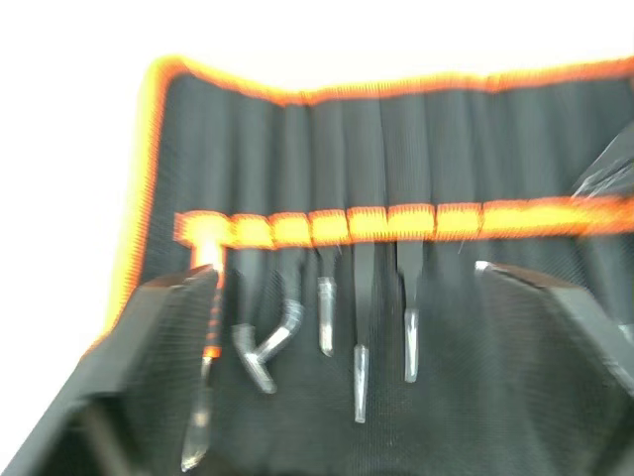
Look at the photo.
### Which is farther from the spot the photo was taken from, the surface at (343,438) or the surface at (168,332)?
the surface at (343,438)

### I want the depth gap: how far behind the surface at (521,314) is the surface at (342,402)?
around 2.0 in

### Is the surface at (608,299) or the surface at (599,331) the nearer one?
the surface at (599,331)

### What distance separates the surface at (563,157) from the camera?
around 6.1 in

